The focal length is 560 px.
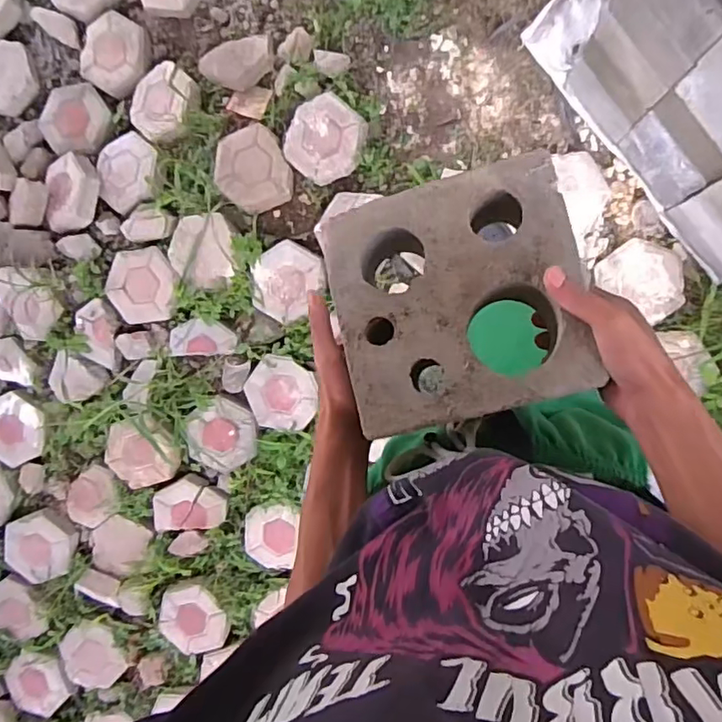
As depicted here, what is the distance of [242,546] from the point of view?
1.521 meters

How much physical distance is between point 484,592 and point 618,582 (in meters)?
0.076

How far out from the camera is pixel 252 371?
1.497 meters

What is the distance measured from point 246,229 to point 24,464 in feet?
2.991

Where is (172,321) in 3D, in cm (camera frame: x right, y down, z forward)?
(-50.3, -10.4, 150.6)

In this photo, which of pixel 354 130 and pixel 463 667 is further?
pixel 354 130

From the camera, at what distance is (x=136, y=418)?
1467 mm

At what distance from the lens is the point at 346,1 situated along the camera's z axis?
4.502ft

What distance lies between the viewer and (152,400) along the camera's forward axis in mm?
1509

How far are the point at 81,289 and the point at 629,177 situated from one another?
1436 millimetres

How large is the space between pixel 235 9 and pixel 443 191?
1.350 meters

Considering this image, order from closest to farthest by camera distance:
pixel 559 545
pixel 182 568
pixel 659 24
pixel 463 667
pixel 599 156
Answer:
pixel 463 667 < pixel 559 545 < pixel 659 24 < pixel 599 156 < pixel 182 568

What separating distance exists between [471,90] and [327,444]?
1.228m

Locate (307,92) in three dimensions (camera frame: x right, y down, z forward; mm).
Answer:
(-134, -674, 1441)

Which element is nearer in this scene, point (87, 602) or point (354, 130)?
point (354, 130)

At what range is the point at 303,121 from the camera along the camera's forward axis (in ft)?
4.604

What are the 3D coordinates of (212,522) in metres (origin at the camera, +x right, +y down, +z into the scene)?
(-0.405, 0.445, 1.528)

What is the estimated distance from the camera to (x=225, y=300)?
57.92 inches

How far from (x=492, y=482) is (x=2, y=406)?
62.89 inches

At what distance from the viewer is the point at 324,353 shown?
47.7cm

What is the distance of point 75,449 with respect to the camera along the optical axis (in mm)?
1552

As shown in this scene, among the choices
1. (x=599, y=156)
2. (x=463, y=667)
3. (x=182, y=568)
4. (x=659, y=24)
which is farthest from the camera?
(x=182, y=568)

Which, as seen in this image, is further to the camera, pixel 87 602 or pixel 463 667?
pixel 87 602
